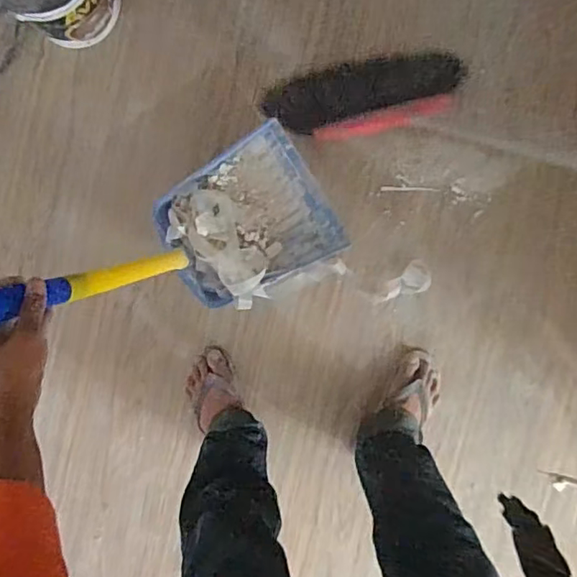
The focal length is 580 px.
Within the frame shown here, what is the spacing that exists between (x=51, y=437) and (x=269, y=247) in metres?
0.57

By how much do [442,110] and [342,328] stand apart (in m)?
0.45

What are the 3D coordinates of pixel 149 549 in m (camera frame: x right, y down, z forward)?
(-0.282, 0.520, 1.180)

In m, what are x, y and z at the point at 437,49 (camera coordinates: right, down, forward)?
(0.273, -0.443, 1.056)

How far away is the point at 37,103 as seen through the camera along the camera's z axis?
1036 millimetres

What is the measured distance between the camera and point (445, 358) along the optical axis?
1142 mm

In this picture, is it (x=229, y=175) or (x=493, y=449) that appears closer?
(x=229, y=175)

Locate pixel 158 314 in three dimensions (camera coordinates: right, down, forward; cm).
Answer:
(-25.5, 4.9, 111.1)

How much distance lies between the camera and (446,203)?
1.10m

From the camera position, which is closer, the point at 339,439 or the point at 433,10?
the point at 433,10

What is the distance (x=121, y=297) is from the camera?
1.09 m

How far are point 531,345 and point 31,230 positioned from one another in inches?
38.74

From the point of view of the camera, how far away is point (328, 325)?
3.718ft

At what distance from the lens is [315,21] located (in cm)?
105.7

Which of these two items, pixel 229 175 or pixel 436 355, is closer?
pixel 229 175

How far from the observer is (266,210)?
3.362ft

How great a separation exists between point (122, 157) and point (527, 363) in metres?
0.87

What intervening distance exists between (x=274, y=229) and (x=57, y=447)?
60.6 cm

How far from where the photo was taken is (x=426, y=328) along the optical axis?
3.712 ft

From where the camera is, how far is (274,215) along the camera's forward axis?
102.6cm

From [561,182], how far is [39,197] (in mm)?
984
